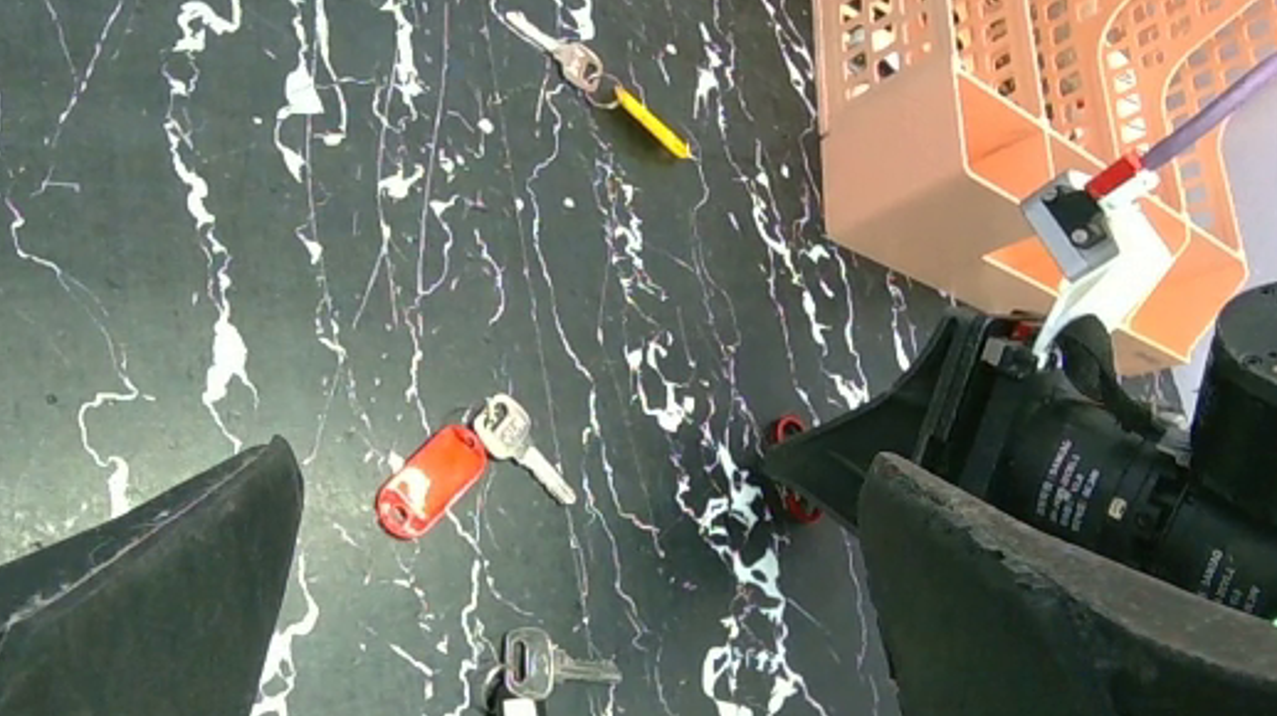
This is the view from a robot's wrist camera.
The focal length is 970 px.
the red key seen at (445, 465)_width	2.1 cm
deeper object, the yellow-tagged key seen at (633, 102) vs the plain silver key seen at (534, 662)	The yellow-tagged key
longest side of the red key seen at (445, 465)	4.8 cm
the red key seen at (445, 465) depth	35.0 cm
